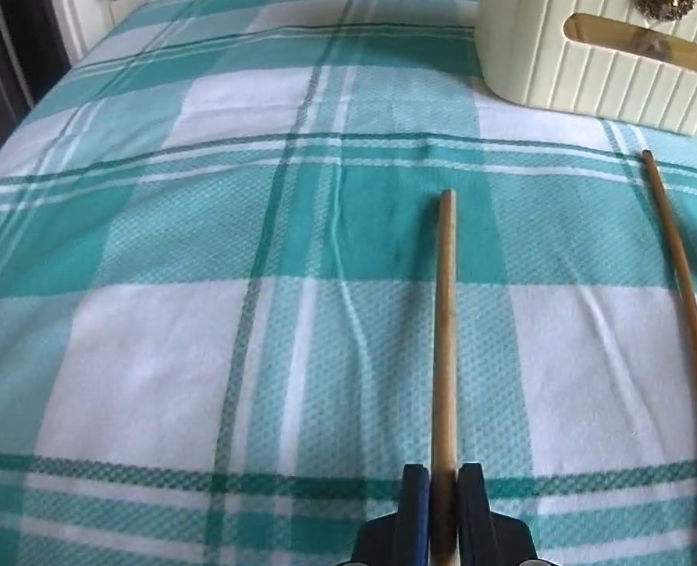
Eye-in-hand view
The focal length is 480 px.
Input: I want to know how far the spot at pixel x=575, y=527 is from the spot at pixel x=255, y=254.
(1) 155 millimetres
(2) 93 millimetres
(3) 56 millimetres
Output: 1
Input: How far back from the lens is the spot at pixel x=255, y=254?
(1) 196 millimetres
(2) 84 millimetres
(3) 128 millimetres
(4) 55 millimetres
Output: 1
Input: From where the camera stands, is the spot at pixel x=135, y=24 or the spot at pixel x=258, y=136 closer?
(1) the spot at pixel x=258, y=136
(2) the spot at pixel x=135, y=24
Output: 1
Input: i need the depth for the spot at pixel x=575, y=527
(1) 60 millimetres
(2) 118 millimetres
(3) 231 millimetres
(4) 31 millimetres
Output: 2
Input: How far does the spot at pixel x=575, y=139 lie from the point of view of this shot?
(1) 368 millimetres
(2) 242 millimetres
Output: 2
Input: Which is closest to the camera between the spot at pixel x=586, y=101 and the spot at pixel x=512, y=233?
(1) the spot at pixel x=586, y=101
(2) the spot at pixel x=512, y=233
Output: 2
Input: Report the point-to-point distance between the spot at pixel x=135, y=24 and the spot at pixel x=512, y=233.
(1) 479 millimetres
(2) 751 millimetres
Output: 1
